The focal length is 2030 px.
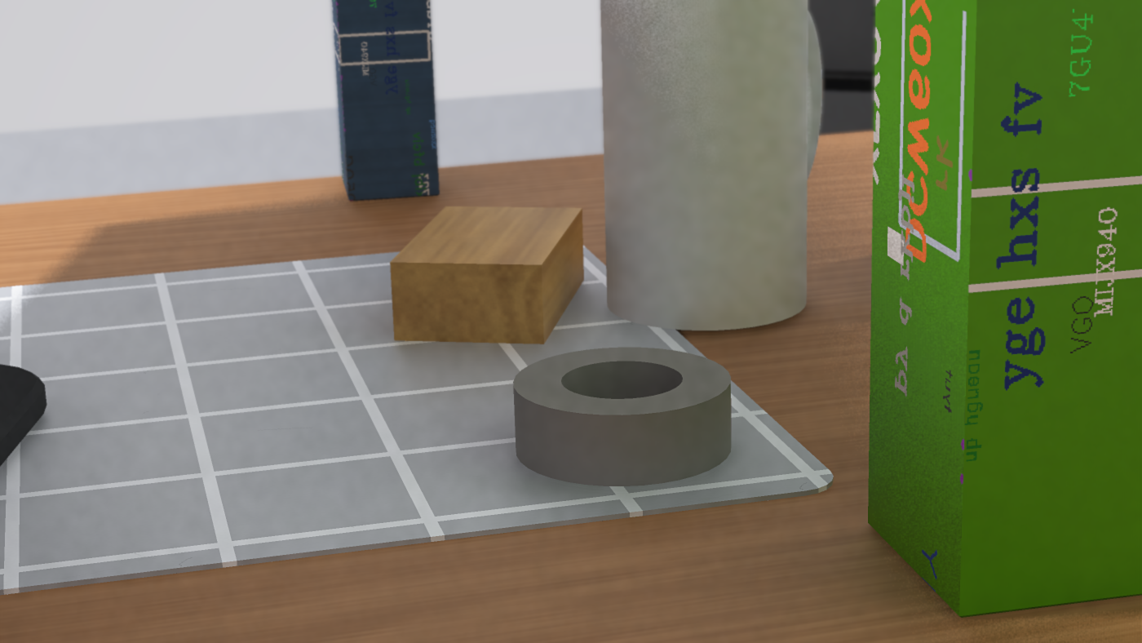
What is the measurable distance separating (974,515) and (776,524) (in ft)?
0.232

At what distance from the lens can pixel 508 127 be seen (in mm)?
4933

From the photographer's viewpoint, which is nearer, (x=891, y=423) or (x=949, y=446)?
(x=949, y=446)

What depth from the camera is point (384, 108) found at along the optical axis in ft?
2.708

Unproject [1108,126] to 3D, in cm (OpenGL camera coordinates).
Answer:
(10.9, 4.0, -41.0)

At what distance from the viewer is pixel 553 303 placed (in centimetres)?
64.5

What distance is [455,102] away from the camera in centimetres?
528.4

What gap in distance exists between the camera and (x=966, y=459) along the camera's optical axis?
0.424 meters

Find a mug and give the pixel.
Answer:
[708, 159]

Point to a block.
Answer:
[488,275]

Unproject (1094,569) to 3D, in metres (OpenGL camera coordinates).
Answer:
(0.113, -0.053, -0.438)

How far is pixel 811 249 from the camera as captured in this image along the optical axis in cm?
73.9

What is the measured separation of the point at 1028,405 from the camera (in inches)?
16.68

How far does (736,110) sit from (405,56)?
23.6 cm

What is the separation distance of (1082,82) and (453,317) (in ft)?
0.886

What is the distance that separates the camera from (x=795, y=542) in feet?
1.567

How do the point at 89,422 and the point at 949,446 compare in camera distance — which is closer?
the point at 949,446

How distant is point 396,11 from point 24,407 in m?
0.308

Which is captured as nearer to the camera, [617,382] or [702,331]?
[617,382]
